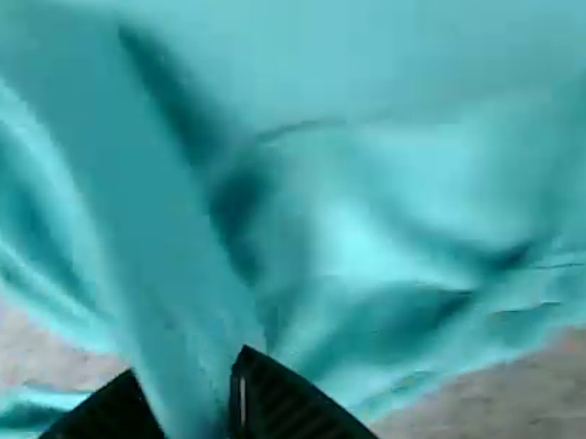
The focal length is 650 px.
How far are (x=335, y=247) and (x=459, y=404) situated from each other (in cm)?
9.0

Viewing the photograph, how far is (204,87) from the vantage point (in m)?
0.153

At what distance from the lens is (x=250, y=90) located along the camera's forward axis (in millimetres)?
157

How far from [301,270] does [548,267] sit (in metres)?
0.065

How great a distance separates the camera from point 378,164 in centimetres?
16.7

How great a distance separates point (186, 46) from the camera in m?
0.149

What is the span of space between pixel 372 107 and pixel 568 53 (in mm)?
47

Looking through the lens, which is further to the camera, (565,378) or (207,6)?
(565,378)

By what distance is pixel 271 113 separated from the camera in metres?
0.161

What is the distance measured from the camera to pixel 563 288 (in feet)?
0.590

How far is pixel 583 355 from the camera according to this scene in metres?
0.218

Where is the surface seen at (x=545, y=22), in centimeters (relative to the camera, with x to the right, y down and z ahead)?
(5.8, -4.5, 15.8)

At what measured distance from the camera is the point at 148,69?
146 millimetres

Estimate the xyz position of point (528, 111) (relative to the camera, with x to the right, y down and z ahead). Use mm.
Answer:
(57, -26, 166)

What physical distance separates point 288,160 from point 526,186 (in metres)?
0.061

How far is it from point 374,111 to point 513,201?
44mm

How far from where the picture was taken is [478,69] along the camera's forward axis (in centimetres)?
15.9

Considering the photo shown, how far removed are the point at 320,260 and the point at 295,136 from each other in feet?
0.108

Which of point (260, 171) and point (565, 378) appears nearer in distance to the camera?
point (260, 171)

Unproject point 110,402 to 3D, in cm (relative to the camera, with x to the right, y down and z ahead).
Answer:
(-3.0, 3.1, 10.5)
